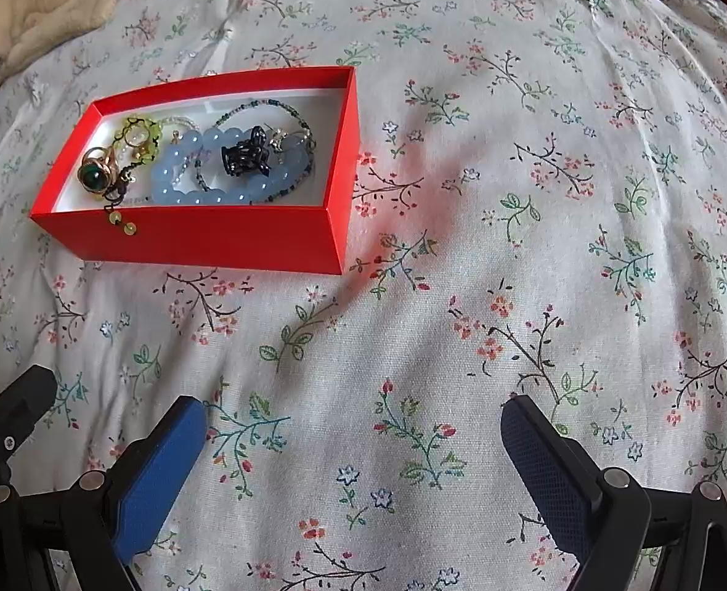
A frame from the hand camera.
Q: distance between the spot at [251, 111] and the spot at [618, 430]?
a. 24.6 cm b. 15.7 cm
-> a
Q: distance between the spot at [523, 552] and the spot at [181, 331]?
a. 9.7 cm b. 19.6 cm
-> b
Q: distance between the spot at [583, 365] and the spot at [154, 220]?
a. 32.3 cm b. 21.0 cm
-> b
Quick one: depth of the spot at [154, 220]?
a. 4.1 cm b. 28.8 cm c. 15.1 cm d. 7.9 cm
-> c
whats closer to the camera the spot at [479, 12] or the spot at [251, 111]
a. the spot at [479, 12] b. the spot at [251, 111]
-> b
